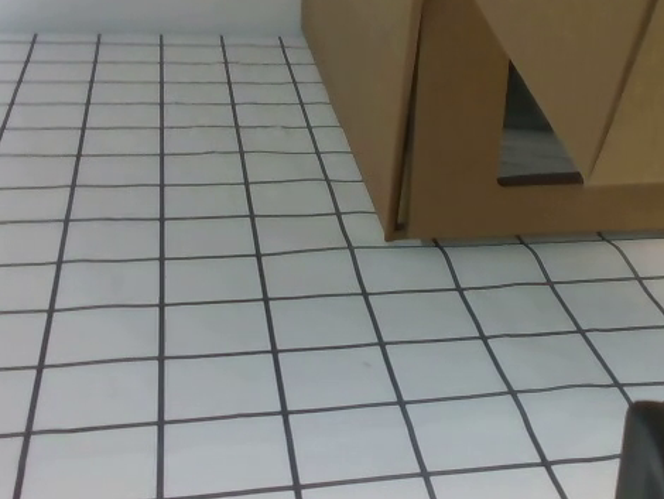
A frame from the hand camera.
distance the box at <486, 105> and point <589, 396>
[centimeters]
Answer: approximately 13.9cm
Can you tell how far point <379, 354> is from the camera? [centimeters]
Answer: approximately 35.8cm
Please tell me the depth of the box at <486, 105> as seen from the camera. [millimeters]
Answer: approximately 392mm
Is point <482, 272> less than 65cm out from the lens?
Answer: yes
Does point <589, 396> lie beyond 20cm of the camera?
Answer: yes
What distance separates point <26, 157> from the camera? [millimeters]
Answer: approximately 495mm
